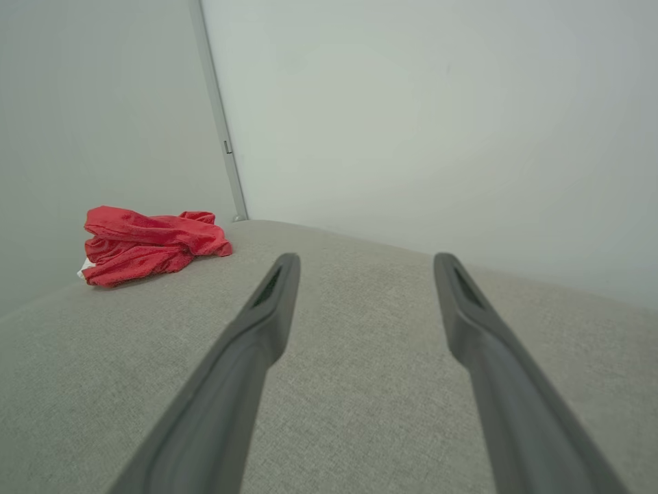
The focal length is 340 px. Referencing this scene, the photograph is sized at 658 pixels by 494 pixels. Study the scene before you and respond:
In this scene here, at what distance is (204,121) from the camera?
3.034ft

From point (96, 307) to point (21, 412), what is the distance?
0.150 m

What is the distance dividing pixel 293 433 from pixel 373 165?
562 mm

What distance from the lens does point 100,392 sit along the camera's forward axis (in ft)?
0.989

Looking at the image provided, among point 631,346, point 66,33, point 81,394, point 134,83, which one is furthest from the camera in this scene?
point 134,83

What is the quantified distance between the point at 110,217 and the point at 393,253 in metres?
0.395

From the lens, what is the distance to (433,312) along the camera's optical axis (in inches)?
13.25

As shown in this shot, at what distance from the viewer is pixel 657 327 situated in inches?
11.32

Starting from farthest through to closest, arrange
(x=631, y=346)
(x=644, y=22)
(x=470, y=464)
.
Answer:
1. (x=644, y=22)
2. (x=631, y=346)
3. (x=470, y=464)

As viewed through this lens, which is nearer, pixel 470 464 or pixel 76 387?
pixel 470 464

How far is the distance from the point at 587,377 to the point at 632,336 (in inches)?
3.52

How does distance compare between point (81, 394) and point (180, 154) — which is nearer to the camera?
point (81, 394)

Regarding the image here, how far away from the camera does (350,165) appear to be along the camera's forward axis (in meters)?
0.735

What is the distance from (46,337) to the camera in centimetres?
39.1

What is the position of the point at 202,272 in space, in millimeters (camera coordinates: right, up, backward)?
(-174, -35, -478)

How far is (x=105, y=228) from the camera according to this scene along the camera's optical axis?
46.1cm

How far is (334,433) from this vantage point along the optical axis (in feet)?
0.754

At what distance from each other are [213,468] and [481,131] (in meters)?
0.589

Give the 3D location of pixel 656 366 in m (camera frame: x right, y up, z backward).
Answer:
(0.268, -0.098, -0.239)

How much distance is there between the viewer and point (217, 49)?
2.905ft

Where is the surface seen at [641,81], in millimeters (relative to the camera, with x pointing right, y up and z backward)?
(399, 213, -372)

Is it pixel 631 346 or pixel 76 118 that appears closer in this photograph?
pixel 631 346

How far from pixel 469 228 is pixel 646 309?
311mm
